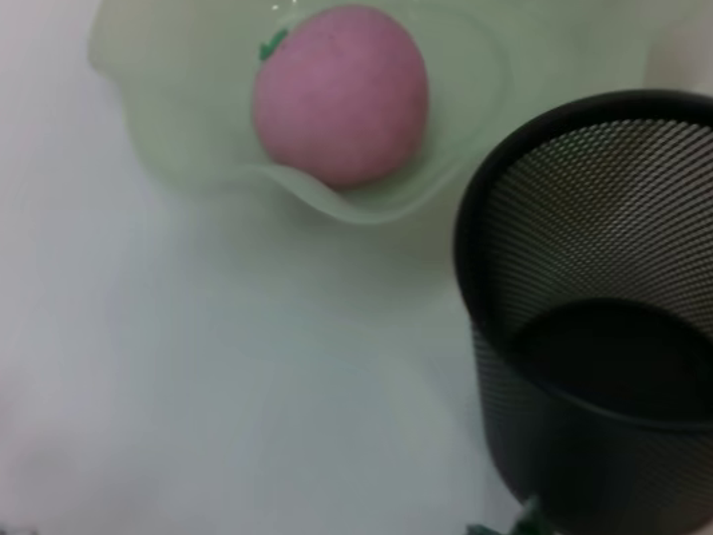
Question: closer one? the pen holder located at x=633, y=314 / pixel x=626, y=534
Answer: pixel x=626, y=534

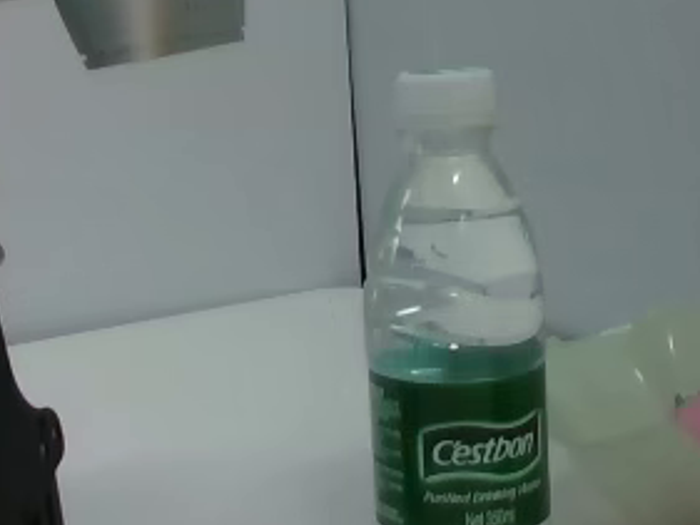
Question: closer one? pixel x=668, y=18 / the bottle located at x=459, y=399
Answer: bottle located at x=459, y=399

